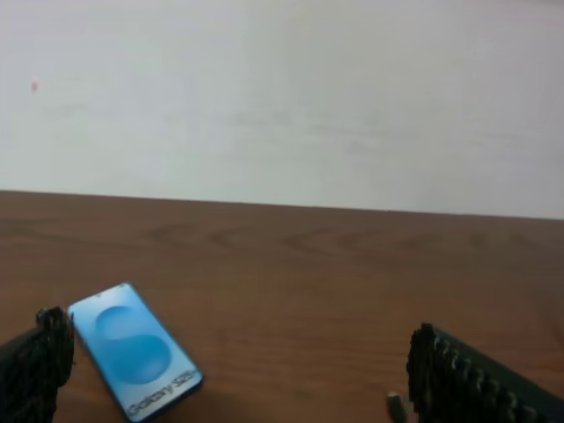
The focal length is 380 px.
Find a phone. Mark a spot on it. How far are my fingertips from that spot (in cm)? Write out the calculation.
Where the fingertips would meet: at (236, 346), depth: about 9.5 cm
Phone: at (149, 371), depth: about 35.3 cm
Ahead = object depth - fingertip depth = 35.3 - 9.5 = 25.8 cm
Right of the fingertips: about -8.3 cm
Down from the fingertips: about 11.5 cm
Distance = sqrt(ahead^2 + right^2 + down^2) = sqrt(25.8^2 + (-8.3)^2 + 11.5^2) = 29.4 cm
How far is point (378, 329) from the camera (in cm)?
44.3
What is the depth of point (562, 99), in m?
0.623
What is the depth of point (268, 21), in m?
0.503
